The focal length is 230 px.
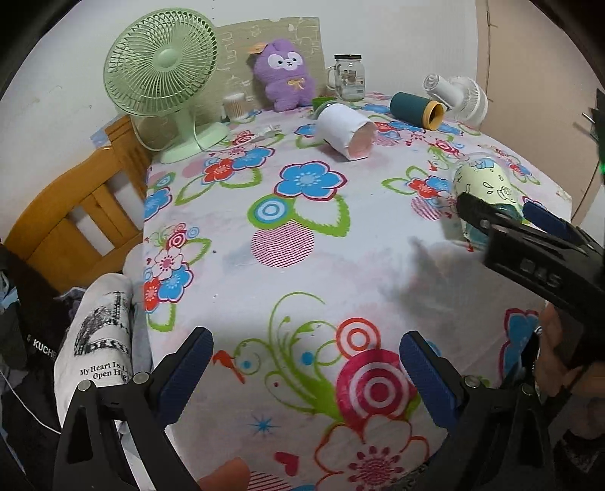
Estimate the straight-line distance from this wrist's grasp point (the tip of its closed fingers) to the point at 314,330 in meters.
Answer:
0.03

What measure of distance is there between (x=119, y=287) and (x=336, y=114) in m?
0.52

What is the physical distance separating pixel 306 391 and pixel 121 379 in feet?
0.89

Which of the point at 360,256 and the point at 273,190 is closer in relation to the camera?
the point at 360,256

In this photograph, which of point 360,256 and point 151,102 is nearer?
point 360,256

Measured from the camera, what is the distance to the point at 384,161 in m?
0.28

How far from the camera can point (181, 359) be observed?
0.08m

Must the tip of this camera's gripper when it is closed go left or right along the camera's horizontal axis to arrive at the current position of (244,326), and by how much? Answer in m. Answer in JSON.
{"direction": "left", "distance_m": 0.044}

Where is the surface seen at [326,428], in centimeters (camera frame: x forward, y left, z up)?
(11.3, -1.3, -9.9)

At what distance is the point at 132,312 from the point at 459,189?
547mm

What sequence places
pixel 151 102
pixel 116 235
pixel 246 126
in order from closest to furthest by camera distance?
pixel 151 102, pixel 246 126, pixel 116 235

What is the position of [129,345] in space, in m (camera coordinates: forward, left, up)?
(0.279, 0.283, -0.133)

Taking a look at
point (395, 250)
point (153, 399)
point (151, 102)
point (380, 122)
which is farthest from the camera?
point (380, 122)

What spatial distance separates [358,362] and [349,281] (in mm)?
63

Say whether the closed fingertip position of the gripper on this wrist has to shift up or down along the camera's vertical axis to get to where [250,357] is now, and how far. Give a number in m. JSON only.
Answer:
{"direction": "down", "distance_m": 0.030}

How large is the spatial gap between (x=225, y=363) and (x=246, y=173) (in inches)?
9.86

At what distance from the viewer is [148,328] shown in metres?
0.17

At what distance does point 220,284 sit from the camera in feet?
0.62

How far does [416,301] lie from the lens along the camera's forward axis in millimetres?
159

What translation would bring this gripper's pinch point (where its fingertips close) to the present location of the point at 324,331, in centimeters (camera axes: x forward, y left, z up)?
(2.4, -1.4, -1.2)

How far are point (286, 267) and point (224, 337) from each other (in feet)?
0.25

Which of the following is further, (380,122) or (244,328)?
(380,122)

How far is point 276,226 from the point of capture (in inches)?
8.86

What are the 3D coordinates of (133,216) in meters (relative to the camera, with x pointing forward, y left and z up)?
(0.531, 0.499, 0.135)

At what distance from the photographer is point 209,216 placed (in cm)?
25.1

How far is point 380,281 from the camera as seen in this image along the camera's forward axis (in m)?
0.17

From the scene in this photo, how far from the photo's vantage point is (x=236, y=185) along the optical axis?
0.29 metres
